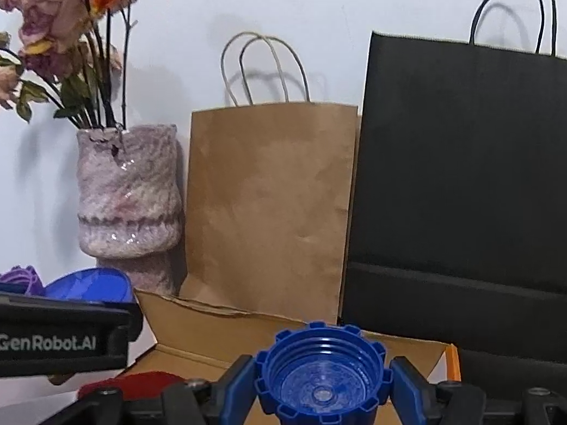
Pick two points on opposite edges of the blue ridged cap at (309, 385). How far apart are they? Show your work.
Physical size ≈ 4.5 cm
Endpoints: (259, 400), (385, 365)
Size in the image = √((385 − 259)² + (400 − 365)²) = 131 px
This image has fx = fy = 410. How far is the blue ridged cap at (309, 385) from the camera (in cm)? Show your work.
Depth = focal length × physical size ÷ size in the image = 410 × 4.5 ÷ 131 = 14.1 cm
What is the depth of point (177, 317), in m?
0.391
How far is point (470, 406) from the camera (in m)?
0.086
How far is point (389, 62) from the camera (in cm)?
29.8
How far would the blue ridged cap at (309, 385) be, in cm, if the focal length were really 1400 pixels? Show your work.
Depth = focal length × physical size ÷ size in the image = 1400 × 4.5 ÷ 131 = 48.1 cm
